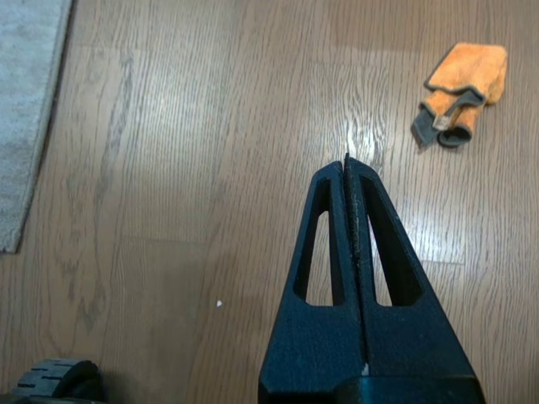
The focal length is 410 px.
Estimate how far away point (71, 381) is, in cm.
49.8
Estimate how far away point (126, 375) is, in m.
0.57
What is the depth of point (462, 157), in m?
0.61
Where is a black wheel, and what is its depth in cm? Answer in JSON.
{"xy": [61, 377], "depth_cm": 47.9}
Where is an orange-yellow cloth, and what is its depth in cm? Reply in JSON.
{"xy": [471, 68], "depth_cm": 61.0}
